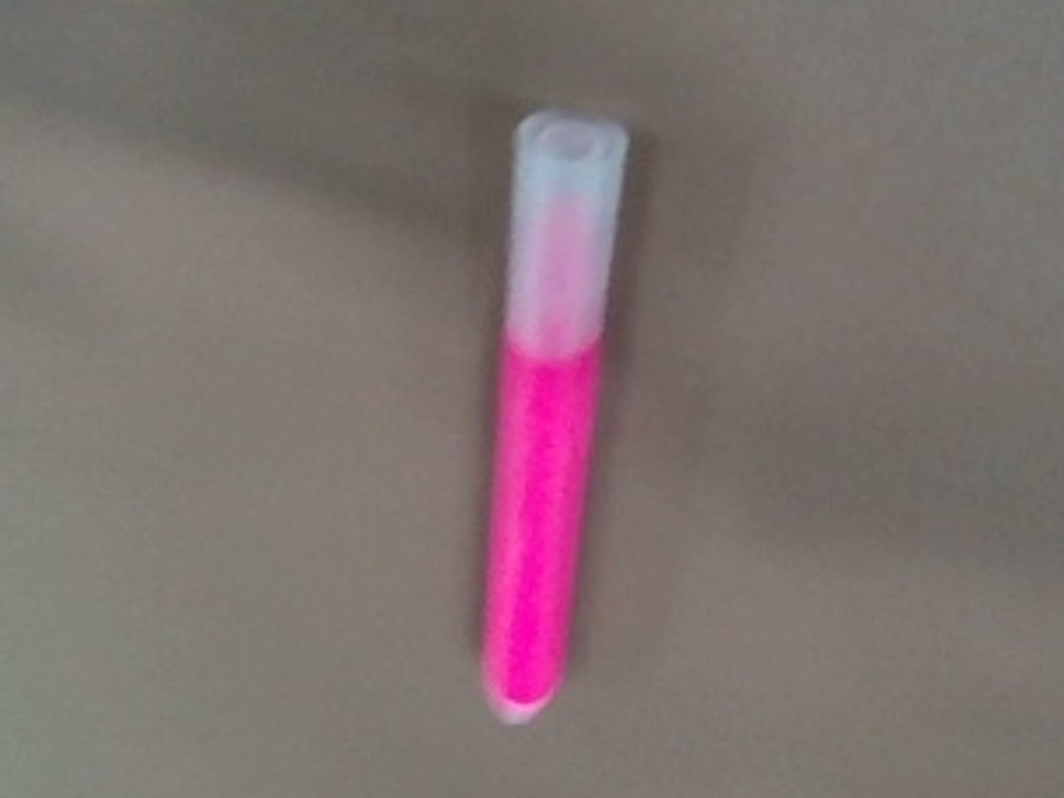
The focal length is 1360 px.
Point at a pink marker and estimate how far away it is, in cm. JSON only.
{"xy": [565, 155], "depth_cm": 19.6}
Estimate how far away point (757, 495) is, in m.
0.244
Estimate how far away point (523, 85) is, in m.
0.194
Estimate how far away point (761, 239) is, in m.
0.207
